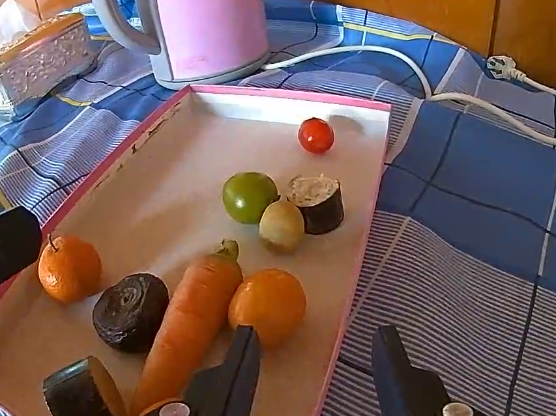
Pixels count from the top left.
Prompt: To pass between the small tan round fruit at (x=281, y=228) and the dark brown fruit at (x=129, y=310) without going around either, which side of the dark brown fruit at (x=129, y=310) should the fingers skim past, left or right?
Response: Right

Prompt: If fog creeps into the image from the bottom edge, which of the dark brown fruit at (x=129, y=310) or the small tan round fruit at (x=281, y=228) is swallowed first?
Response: The dark brown fruit

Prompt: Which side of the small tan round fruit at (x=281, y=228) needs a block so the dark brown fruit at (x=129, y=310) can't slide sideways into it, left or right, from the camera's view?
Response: Left

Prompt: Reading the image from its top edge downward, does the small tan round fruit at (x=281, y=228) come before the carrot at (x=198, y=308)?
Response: Yes

